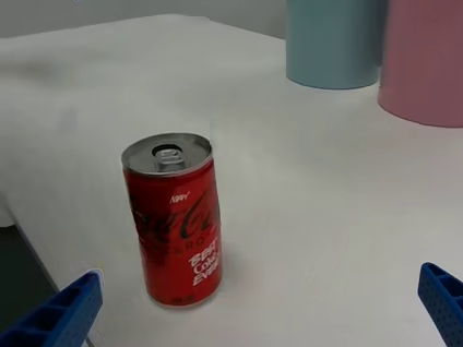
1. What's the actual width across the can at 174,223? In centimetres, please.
Maybe 5.0 centimetres.
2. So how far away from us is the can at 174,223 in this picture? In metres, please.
It's about 0.241 metres away.
